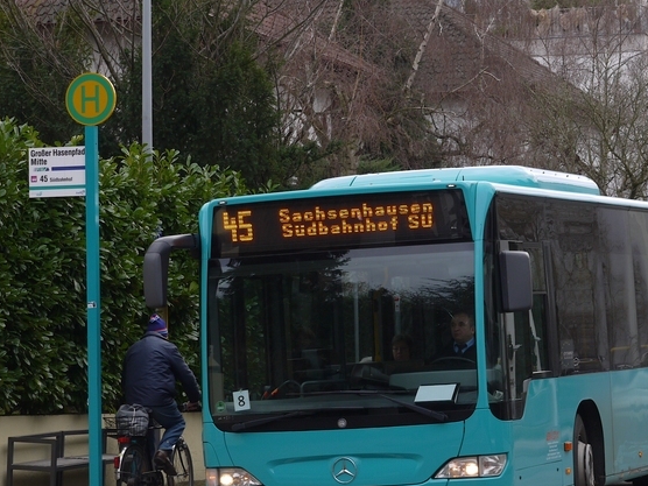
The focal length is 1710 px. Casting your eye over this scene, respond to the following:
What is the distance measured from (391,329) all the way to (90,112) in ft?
10.6

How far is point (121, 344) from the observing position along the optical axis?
741 inches

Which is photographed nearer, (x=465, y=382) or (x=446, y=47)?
(x=465, y=382)

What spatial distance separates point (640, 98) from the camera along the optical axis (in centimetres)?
4159

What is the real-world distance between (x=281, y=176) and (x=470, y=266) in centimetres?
1139

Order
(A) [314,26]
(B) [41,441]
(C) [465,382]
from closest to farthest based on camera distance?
(C) [465,382] → (B) [41,441] → (A) [314,26]

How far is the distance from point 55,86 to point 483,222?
14124 mm

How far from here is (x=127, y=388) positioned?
16970mm

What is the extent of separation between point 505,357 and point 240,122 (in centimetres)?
1129

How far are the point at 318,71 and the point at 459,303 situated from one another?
2036 centimetres

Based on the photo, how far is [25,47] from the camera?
2760 centimetres

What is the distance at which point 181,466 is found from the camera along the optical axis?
19.1 meters

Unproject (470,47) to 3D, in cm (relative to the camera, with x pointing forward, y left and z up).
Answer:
(3690, -315, 422)

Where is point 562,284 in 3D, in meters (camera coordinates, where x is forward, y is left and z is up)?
(15.12, -2.11, -0.37)

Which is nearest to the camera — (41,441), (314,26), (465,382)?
(465,382)

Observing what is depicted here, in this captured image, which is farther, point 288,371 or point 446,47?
point 446,47

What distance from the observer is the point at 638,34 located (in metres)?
43.5

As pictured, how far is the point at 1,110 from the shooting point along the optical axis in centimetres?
2672

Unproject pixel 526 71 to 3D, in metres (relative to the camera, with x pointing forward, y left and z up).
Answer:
(38.77, -4.58, 3.89)

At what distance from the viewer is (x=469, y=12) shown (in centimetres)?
3763

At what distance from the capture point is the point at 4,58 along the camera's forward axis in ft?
91.9

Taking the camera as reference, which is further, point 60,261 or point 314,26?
point 314,26

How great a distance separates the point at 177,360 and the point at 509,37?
76.3 feet
